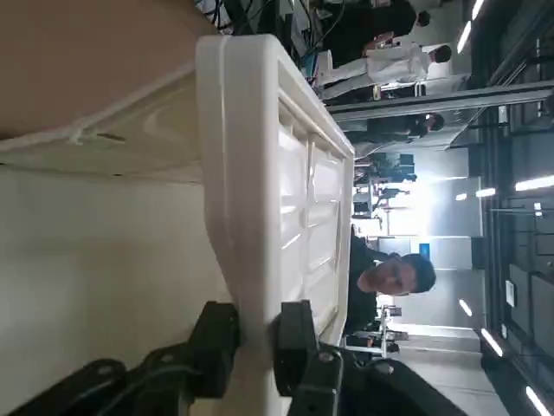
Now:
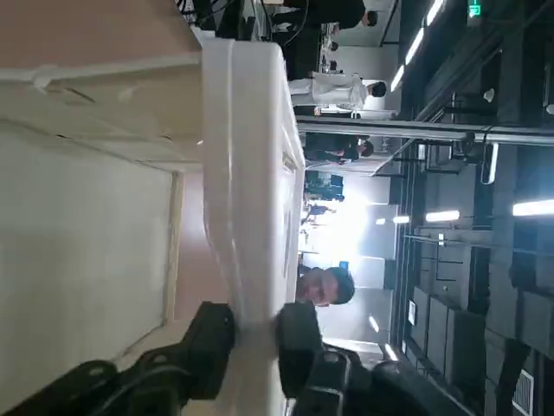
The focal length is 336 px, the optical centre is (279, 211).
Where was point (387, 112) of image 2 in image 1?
[456, 77]
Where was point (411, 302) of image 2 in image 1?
[508, 282]
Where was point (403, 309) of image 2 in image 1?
[499, 291]
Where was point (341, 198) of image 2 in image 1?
[413, 178]
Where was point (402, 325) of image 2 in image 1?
[500, 308]
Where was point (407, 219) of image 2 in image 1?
[493, 191]
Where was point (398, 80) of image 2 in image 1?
[465, 38]
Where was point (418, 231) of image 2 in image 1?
[508, 203]
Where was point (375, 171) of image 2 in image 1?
[449, 143]
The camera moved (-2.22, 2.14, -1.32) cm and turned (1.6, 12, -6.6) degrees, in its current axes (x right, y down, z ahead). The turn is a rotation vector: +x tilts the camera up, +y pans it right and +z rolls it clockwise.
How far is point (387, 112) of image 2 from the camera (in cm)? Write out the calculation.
Match in image 1: (456, 77)
Lens distortion: small
With the camera's turn undone = (456, 77) rotated by (-1.6, -12, 6.6) degrees = (385, 114)
Shift in x = 385 - 387 = -2 px, too small to triangulate
Depth ~ 622.9 cm
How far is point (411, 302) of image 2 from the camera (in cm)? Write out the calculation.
Match in image 1: (508, 282)
Lens distortion: small
With the camera's turn undone = (508, 282) rotated by (-1.6, -12, 6.6) degrees = (409, 303)
Shift in x = 409 - 411 = -2 px, too small to triangulate
Depth ~ 648.0 cm
